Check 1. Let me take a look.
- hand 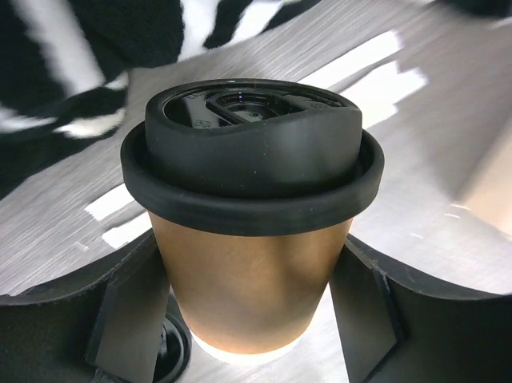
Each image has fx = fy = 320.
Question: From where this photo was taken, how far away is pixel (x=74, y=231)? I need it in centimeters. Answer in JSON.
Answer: {"answer_cm": 23.5}

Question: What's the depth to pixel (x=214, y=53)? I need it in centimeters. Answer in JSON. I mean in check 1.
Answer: {"answer_cm": 20.2}

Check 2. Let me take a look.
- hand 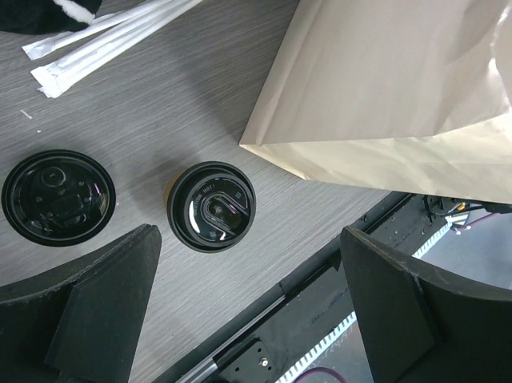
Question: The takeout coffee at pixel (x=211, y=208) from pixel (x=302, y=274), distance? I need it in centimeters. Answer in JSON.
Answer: {"answer_cm": 26.7}

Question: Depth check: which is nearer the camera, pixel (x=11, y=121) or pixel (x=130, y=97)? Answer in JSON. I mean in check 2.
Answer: {"answer": "pixel (x=11, y=121)"}

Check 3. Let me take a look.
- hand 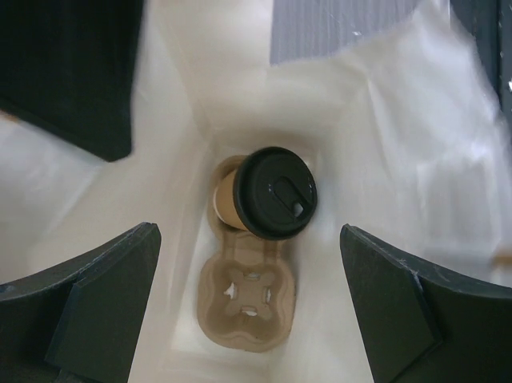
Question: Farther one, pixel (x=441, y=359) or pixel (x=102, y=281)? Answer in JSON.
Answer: {"answer": "pixel (x=102, y=281)"}

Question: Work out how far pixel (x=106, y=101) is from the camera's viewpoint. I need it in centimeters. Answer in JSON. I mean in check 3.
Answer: {"answer_cm": 12.1}

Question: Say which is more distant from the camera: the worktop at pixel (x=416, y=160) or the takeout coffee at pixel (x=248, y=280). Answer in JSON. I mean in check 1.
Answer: {"answer": "worktop"}

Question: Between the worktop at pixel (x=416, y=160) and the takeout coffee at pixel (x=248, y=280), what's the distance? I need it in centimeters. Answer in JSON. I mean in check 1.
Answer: {"answer_cm": 20.8}

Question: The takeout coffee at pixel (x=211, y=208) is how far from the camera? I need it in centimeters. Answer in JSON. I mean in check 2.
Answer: {"answer_cm": 28.9}

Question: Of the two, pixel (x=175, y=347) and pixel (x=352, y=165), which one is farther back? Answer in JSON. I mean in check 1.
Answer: {"answer": "pixel (x=175, y=347)"}

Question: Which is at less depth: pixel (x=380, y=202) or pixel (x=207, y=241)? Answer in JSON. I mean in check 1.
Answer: {"answer": "pixel (x=207, y=241)"}

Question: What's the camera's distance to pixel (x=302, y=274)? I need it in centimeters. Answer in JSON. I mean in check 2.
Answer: {"answer_cm": 50.1}

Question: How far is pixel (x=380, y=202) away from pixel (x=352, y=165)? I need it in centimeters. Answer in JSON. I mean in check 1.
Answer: {"answer_cm": 18.2}

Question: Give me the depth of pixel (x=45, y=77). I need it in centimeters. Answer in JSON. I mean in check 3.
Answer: {"answer_cm": 9.8}

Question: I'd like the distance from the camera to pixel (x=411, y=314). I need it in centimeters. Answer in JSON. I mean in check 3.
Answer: {"answer_cm": 8.5}

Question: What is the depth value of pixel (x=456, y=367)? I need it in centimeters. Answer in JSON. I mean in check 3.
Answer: {"answer_cm": 6.9}

